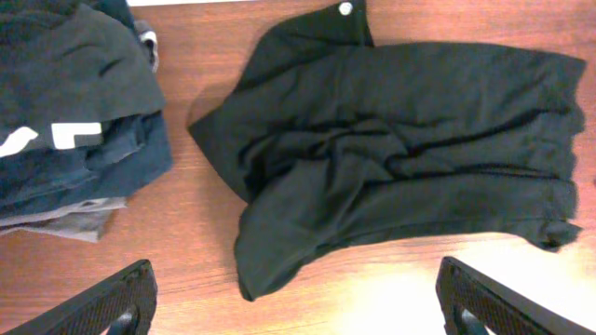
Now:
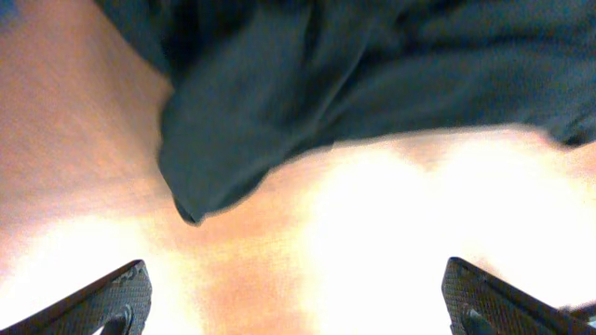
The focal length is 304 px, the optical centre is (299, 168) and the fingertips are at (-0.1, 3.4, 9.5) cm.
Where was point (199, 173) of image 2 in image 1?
[258, 261]
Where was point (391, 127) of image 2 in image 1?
[392, 231]
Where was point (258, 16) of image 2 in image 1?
[298, 165]
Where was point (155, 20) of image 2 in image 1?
[242, 171]
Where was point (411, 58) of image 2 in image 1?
[396, 185]
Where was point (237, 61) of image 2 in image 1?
[285, 188]
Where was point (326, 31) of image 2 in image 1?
[339, 170]
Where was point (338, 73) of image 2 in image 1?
[348, 195]
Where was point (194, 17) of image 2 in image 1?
[262, 167]
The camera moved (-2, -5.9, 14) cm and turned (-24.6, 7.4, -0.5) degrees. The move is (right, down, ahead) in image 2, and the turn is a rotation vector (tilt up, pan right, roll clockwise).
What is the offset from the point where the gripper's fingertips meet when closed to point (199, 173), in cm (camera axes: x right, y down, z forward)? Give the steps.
In image 1: (258, 261)
Lens distortion: small
Corrected for the turn = (258, 261) rotated by (24.6, -7.4, 0.5) degrees = (218, 127)
Shift in y = 127 - 173 = -46 px
Pixels from centre = 127 - 168 = -41 px
Depth = (focal length × move down - pixels from centre × move ahead) / shift = (304 × (-5.9) - (-41) × 14) / (-46) = (-1793.6 - (-574)) / (-46) = -1219.6 / (-46) = 26.5 cm
Right of the camera = (x - centre x) × depth / focal length = (199 - 299) × 26.5 / 304 = -8.7 cm
Down from the camera = (y - centre y) × depth / focal length = (173 - 168) × 26.5 / 304 = 0.4 cm
From the fingertips = (right, down, depth) - fingertips = (-8.7, 0.4, 26.5) - (-0.1, 3.4, 9.5) = (-8.6, -3.0, 17.0) cm
Between the fingers? no
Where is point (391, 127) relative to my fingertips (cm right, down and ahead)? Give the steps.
In image 1: (392, 231)
Lens distortion: small
Corrected for the turn = (392, 231) rotated by (24.6, -7.4, 0.5) degrees = (350, 99)
Shift in x = 350 - 391 = -41 px
Pixels from centre = 350 - 299 = 51 px
Depth = (focal length × move right - pixels from centre × move ahead) / shift = (304 × (-2) - 51 × 14) / (-41) = (-608 - 714) / (-41) = -1322 / (-41) = 32.2 cm
Right of the camera ≈ 9.9 cm
Down from the camera ≈ -4.4 cm
From the fingertips = (right, down, depth) - fingertips = (9.9, -4.4, 32.2) - (-0.1, 3.4, 9.5) = (10.0, -7.8, 22.7) cm
Between the fingers? no
